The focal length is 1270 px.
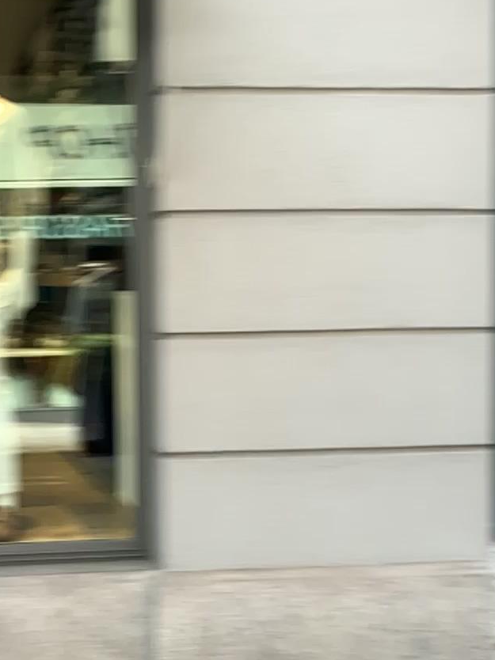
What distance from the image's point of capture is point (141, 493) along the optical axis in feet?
14.1

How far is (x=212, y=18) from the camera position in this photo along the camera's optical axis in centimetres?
419

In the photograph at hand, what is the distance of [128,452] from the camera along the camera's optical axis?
14.2ft

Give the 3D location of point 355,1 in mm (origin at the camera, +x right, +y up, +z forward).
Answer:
(352, 1091, 4286)

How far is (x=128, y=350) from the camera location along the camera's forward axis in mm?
4290

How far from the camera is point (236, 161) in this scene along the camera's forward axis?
166 inches

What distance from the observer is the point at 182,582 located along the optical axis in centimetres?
424

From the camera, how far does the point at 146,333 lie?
421cm

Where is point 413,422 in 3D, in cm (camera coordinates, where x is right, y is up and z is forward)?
(56, -32, 439)

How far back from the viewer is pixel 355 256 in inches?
170

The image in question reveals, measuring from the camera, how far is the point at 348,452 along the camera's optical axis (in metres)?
4.35
